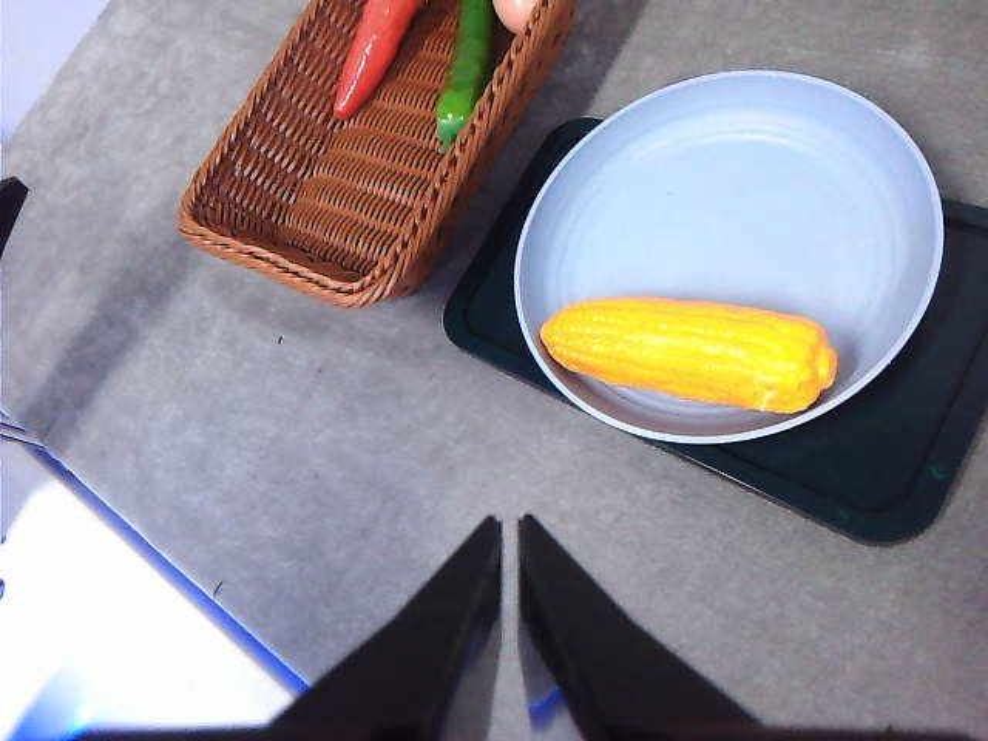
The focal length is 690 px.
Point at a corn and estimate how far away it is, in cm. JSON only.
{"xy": [686, 352], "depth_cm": 30.4}
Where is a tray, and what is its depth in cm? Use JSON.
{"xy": [897, 480], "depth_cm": 29.0}
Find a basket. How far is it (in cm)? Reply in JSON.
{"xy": [369, 187], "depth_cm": 46.2}
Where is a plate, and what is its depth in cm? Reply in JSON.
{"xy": [740, 170], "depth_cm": 36.6}
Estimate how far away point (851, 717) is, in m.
0.273
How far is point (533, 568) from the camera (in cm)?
9.7
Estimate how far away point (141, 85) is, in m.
0.641
